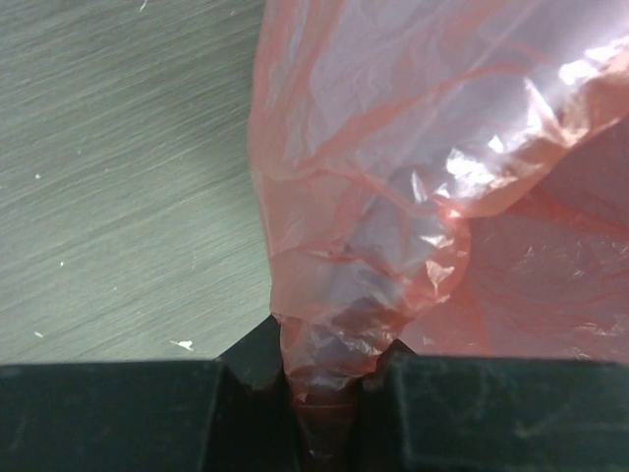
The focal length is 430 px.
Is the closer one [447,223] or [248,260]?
[447,223]

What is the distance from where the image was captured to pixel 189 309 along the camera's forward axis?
0.40 meters

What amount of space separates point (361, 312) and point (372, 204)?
0.02 meters

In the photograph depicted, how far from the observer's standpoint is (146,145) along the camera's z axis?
34.4 cm

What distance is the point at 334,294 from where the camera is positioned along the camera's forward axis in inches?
3.07

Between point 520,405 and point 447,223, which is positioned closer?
point 520,405

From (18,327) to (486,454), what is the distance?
0.43 m

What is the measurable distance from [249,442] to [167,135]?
0.34m

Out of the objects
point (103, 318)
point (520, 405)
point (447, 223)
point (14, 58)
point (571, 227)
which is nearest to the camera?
point (520, 405)

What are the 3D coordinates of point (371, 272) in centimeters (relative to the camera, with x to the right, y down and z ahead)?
(1.0, 0.7, 7.7)

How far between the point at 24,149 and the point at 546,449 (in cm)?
38.6

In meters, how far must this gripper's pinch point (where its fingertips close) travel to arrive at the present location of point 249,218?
0.24

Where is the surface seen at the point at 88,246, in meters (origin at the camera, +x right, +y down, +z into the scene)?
(-0.187, 0.009, 0.358)

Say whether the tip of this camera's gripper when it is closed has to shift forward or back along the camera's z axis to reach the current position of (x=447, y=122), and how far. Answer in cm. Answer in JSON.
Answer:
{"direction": "back", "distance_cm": 7.5}

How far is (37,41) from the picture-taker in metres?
0.31

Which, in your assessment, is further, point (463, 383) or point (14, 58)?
point (14, 58)

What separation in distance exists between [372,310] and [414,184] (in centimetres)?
2.4

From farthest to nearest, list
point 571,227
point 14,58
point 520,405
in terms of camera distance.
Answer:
point 14,58 → point 571,227 → point 520,405

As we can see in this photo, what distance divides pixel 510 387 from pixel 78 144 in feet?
1.21

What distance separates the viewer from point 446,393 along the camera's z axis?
0.03m

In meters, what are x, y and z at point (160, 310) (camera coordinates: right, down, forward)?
(-0.140, 0.068, 0.391)

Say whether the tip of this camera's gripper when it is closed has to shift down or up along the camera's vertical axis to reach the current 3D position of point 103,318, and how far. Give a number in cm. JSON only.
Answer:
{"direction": "down", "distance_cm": 5.4}

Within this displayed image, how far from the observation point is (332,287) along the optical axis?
0.08 metres

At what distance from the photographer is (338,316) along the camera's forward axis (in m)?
0.08

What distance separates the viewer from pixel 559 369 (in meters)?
0.03

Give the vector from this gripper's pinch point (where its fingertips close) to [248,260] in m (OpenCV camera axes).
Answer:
(-0.064, 0.003, 0.246)

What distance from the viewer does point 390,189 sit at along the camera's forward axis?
0.08m
